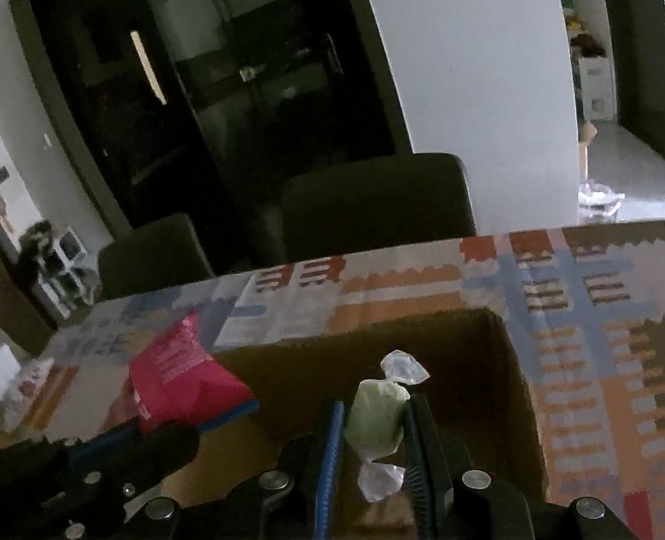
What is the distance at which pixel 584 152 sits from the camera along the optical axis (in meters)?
1.430

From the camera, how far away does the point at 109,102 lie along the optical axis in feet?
4.947

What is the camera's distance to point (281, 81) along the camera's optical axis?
1.312 metres

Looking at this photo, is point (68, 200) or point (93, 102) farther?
point (68, 200)

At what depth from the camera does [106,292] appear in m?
0.938

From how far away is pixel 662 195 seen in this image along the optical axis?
1567 mm

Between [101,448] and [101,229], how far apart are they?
2.084 m

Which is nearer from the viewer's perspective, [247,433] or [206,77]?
[247,433]

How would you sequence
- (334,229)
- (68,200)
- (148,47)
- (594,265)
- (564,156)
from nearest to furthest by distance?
1. (594,265)
2. (334,229)
3. (564,156)
4. (148,47)
5. (68,200)

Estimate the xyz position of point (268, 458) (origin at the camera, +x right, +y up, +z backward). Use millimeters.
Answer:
(-67, -184, -341)

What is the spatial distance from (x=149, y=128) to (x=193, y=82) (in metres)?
0.360

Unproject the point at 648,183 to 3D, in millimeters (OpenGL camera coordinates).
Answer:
(1892, 592, -1694)

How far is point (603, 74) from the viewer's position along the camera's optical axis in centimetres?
232.4

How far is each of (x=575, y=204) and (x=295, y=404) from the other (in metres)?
1.380

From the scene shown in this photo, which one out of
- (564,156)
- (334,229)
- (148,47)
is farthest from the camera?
(148,47)

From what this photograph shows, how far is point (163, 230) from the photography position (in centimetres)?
85.8

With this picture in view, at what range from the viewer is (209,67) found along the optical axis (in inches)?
51.73

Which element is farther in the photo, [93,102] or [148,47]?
[93,102]

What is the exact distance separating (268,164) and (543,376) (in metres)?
1.421

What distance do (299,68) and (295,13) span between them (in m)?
0.218

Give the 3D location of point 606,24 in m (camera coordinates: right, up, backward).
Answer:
(2.136, 2.121, -2.034)

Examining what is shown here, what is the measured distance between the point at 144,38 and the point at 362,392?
1.735 meters

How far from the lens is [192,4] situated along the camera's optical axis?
114.9 cm
